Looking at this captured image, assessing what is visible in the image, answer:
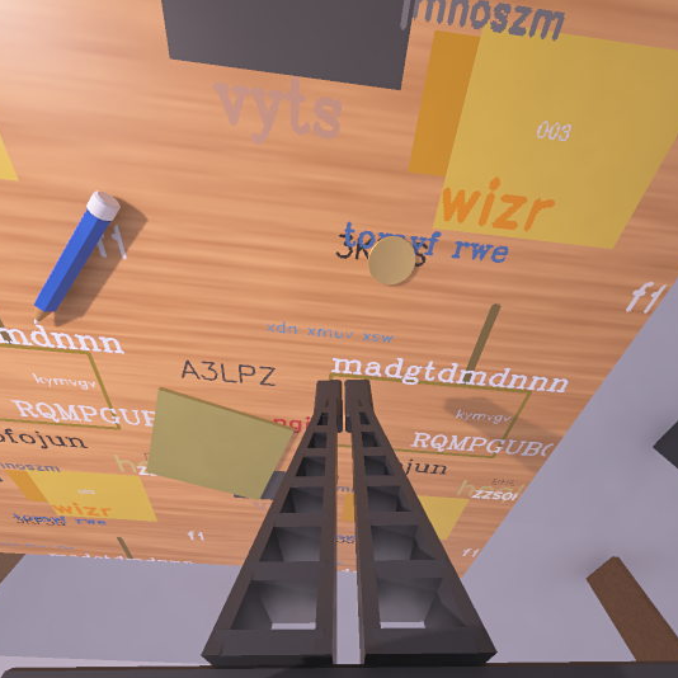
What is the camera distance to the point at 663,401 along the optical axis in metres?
1.133

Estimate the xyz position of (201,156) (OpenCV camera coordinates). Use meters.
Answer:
(-0.059, -0.079, 0.122)

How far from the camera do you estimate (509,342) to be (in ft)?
0.540

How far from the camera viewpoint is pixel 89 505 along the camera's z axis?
252 mm

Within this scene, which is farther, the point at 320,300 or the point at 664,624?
the point at 664,624

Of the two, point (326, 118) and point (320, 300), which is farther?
point (320, 300)

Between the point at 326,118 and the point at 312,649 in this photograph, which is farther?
the point at 326,118

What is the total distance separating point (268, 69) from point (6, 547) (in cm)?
49.1

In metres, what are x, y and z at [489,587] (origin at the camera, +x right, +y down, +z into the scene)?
(1.102, 1.807, 1.998)

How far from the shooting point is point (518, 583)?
6.441 feet

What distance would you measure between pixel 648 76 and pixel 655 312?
1.276 metres

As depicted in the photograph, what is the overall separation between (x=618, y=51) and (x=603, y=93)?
0.012 m

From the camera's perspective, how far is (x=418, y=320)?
159mm

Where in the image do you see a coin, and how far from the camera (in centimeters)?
[391, 260], 14.0 centimeters

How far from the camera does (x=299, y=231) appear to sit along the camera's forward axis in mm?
136

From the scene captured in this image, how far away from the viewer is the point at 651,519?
1.553 metres

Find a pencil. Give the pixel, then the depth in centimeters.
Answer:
(76, 253), 13.4 centimeters

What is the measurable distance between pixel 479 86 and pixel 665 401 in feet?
5.532

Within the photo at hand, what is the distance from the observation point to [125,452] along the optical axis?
0.216 meters

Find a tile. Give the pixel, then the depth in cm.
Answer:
(213, 445), 20.7 cm
